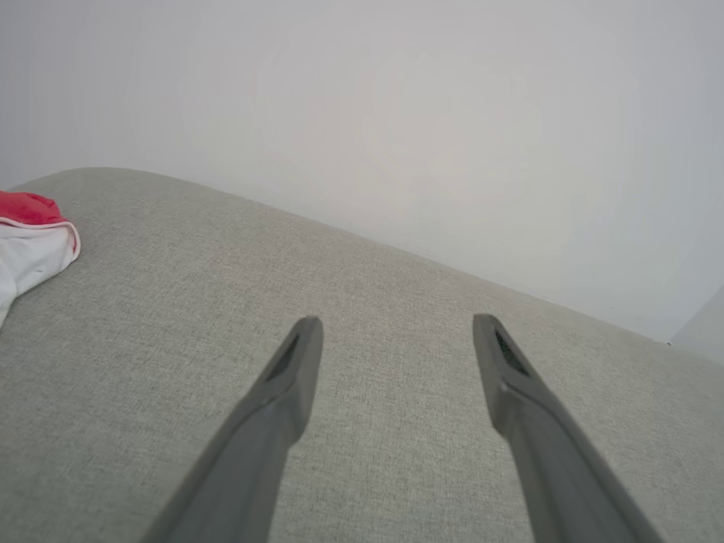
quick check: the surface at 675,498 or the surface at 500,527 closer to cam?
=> surface at 500,527
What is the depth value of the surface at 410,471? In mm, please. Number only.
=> 214
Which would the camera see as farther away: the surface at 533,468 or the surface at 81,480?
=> surface at 81,480
